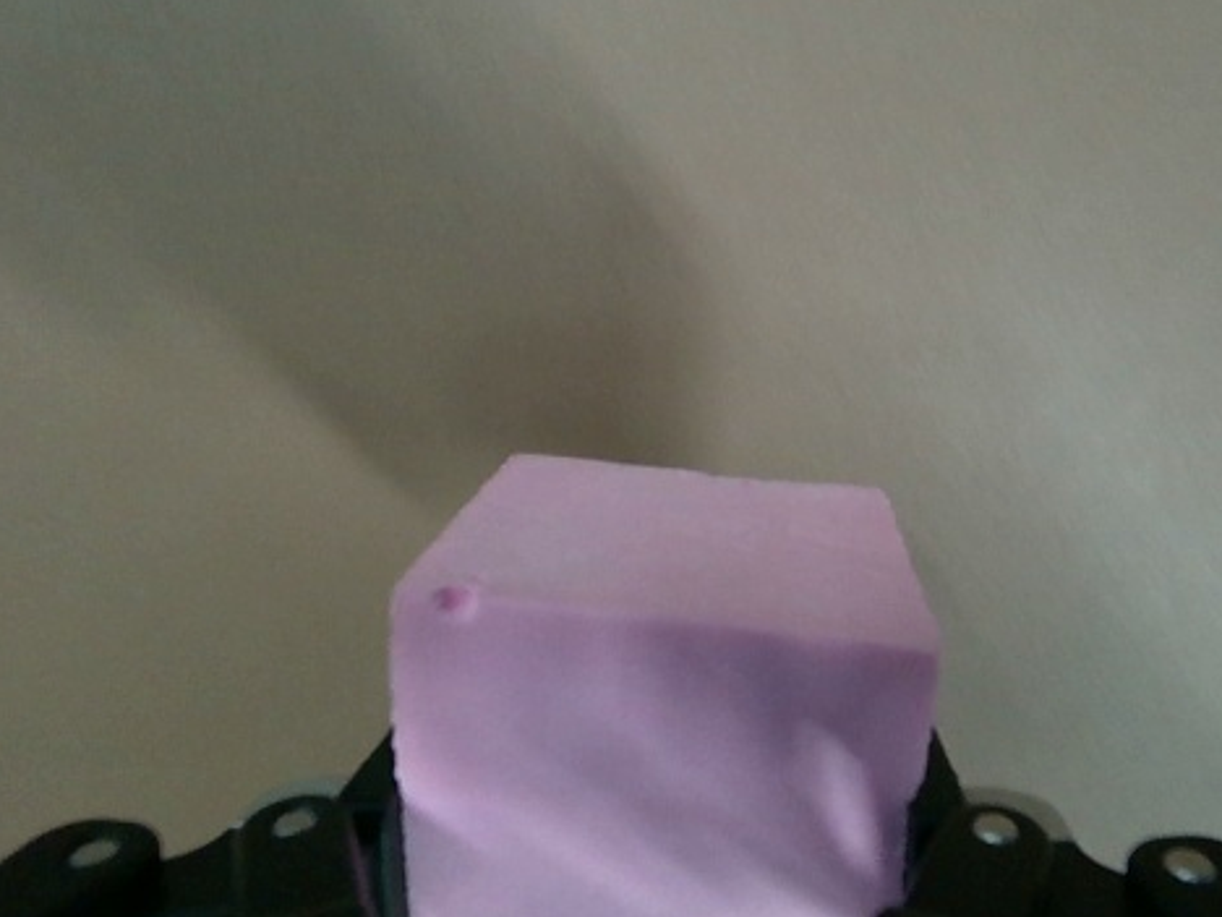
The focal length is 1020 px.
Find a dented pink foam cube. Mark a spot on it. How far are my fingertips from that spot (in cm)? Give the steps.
Where the fingertips would meet: at (673, 757), depth ≈ 16.4 cm
Dented pink foam cube: at (667, 675), depth ≈ 11.2 cm
Forward = object depth - fingertip depth = 11.2 - 16.4 = -5.2 cm
Right of the fingertips ≈ 0.3 cm
Down from the fingertips ≈ -2.9 cm
Straight-line distance = √(forward² + right² + down²) = √((-5.2)² + 0.3² + (-2.9)²) = 6.0 cm
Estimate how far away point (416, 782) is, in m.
0.116
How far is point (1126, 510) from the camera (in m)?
0.246
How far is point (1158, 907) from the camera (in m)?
0.101
